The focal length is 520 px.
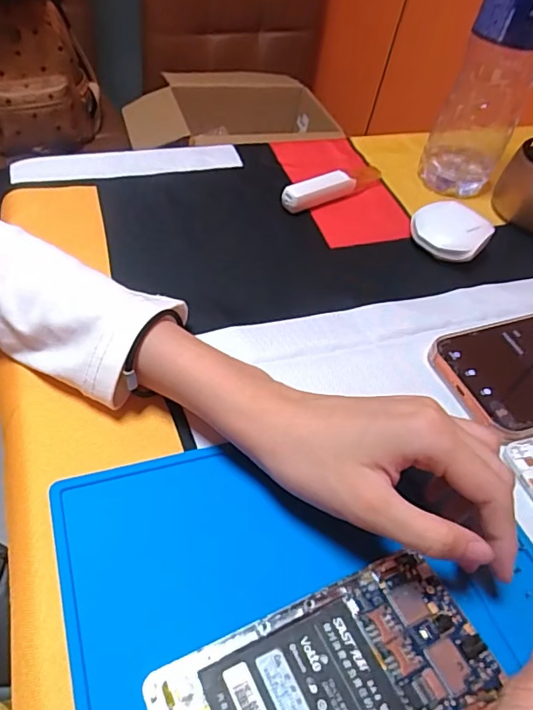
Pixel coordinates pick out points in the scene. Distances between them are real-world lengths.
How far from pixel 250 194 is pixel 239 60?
878 millimetres

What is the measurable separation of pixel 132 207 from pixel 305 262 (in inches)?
6.15

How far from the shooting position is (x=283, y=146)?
20.20 inches

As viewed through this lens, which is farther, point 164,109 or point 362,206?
point 164,109

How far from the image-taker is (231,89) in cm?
108.7

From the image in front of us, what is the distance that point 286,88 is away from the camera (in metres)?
1.112

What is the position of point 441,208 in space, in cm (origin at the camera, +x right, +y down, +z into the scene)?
(13.7, -11.6, 43.9)

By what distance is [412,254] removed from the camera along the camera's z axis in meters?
0.436

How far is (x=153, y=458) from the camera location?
0.269m

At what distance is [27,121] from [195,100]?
1.107 feet

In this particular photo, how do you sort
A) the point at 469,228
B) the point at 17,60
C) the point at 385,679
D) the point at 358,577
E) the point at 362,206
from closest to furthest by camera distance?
the point at 385,679 → the point at 358,577 → the point at 469,228 → the point at 362,206 → the point at 17,60

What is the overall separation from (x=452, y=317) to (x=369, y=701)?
0.260 meters

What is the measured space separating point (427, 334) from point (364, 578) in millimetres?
188

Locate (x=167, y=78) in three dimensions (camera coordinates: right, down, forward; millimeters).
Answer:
(-207, -554, 1063)

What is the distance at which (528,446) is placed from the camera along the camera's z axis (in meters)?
0.313

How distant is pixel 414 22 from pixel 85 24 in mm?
725

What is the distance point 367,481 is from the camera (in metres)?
0.224

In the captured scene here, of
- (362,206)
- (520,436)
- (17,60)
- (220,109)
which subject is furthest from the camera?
(220,109)

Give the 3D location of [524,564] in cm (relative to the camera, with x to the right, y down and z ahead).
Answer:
(12.6, 10.5, 26.4)

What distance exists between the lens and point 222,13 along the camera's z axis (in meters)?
1.136

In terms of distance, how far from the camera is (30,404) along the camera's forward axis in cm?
28.3

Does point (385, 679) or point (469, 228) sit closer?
point (385, 679)

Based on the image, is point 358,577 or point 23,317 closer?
point 358,577
